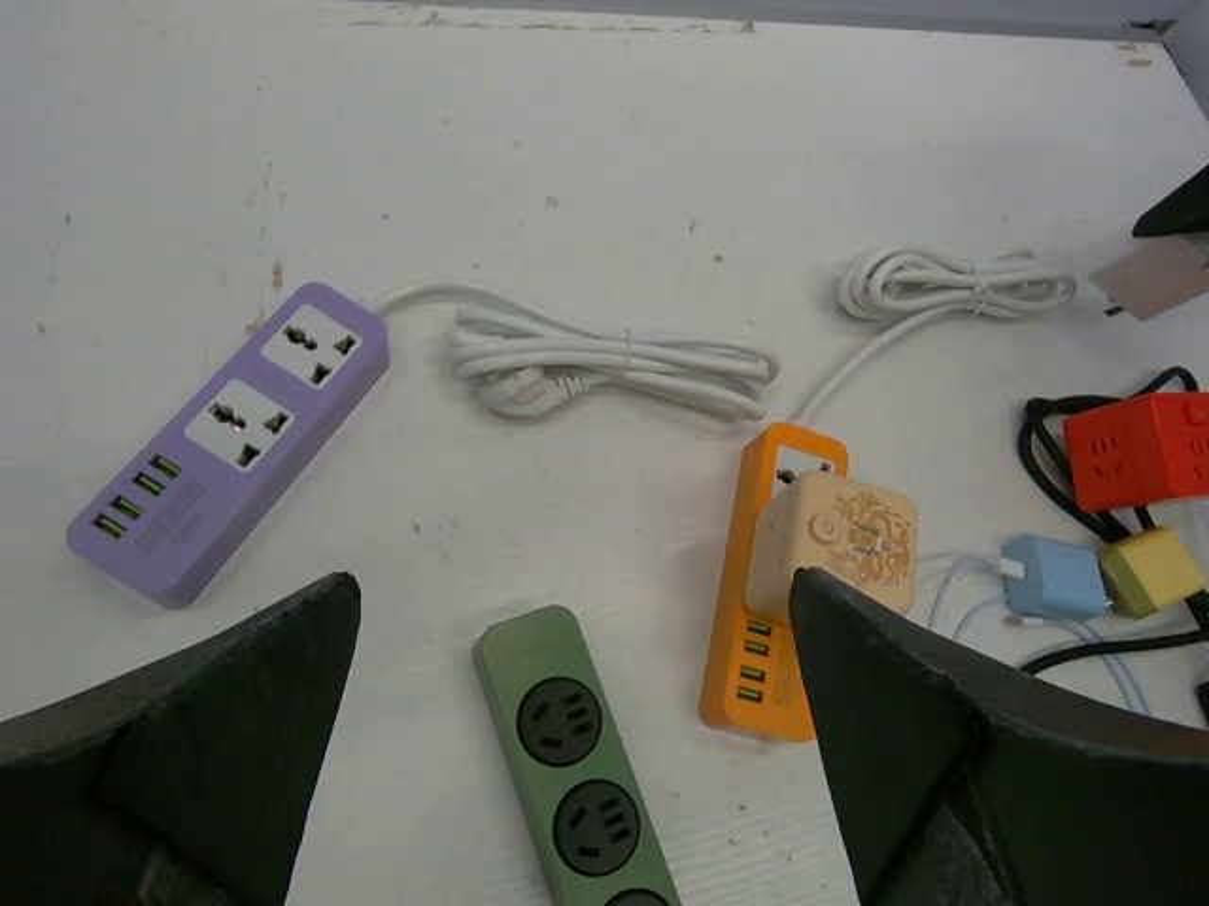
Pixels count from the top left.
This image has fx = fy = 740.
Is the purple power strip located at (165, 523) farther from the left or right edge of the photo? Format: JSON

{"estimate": "right"}

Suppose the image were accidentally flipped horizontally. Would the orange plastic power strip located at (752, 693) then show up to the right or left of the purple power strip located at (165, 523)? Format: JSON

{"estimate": "left"}

